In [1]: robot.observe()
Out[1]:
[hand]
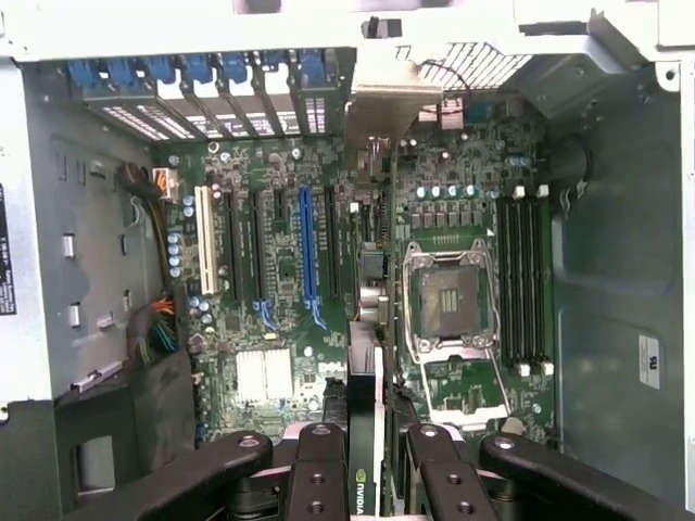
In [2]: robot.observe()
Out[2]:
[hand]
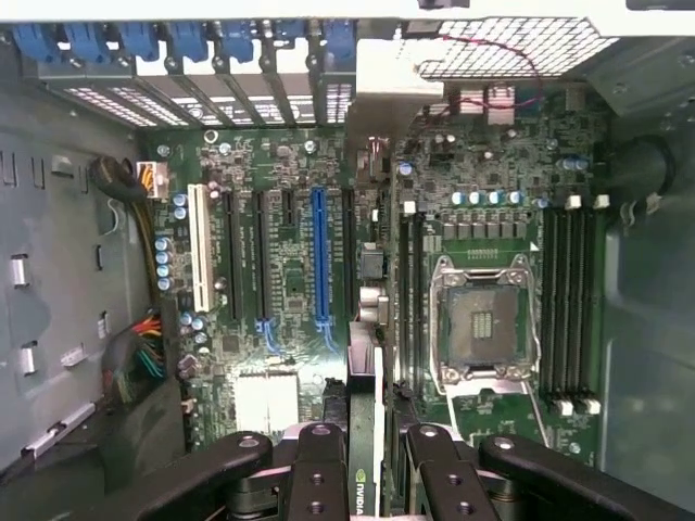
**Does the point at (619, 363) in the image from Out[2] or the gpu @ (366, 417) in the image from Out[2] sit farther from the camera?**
point at (619, 363) in the image from Out[2]

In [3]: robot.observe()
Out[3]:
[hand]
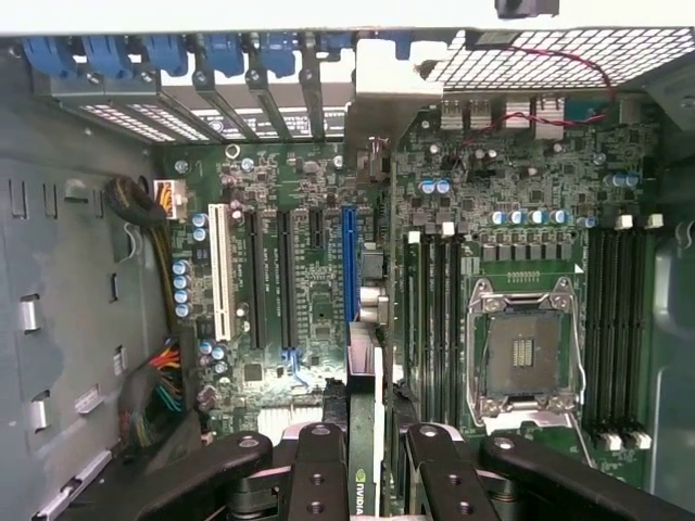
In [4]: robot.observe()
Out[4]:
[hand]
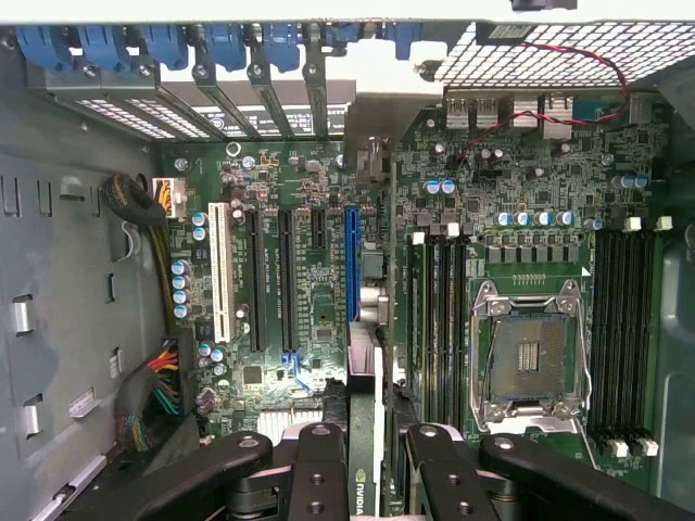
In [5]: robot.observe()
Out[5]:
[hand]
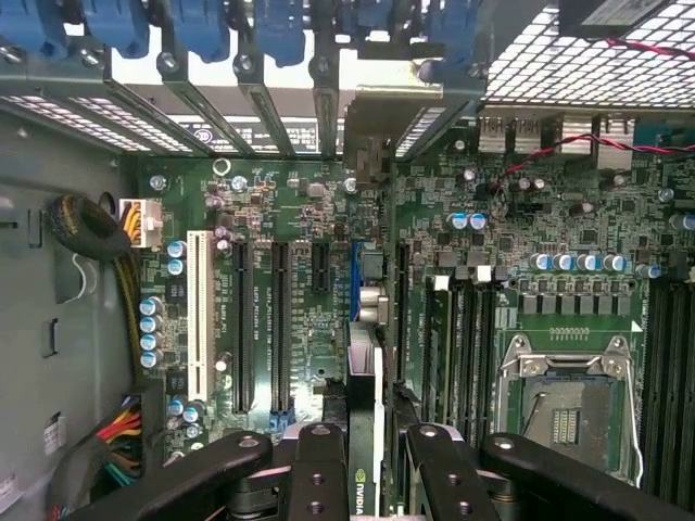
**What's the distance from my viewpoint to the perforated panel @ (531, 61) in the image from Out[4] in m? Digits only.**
0.190

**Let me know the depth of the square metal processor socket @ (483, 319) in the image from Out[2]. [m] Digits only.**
0.310

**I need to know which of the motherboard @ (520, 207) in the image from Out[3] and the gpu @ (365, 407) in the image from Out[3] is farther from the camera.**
motherboard

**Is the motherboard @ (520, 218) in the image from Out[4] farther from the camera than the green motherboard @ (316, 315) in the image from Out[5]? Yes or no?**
Yes

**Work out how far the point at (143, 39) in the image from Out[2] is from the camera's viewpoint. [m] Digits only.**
0.170

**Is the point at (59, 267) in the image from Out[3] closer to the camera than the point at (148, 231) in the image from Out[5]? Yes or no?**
Yes

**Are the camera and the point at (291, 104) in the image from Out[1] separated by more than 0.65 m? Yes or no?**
No

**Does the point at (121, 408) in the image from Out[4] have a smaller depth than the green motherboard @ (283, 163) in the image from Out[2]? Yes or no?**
Yes

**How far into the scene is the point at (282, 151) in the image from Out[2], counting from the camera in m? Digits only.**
0.294

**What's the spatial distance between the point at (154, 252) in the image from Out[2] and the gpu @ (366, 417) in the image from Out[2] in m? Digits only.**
0.223

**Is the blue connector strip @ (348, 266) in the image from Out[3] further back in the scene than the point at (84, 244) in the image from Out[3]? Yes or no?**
Yes

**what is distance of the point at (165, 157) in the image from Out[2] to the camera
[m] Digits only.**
0.292

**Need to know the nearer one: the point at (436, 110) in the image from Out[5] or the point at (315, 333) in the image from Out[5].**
point at (436, 110) in the image from Out[5]

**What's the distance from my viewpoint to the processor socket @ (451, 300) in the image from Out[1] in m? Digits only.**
0.361

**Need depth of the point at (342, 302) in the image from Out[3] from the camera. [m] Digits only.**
0.283

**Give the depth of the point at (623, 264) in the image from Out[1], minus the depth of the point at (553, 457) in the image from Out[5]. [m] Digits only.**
0.176

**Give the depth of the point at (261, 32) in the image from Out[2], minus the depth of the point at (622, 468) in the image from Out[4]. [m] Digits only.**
-0.117

